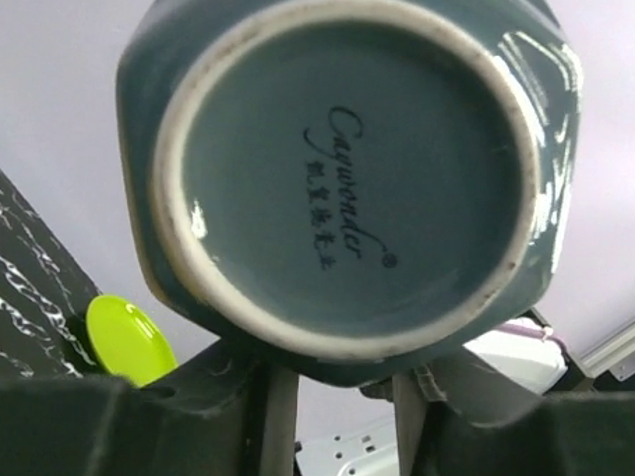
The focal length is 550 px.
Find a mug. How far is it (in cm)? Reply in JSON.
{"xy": [348, 83], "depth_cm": 7.1}
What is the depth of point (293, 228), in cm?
7.9
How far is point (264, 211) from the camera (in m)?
0.08
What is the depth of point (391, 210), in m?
0.08
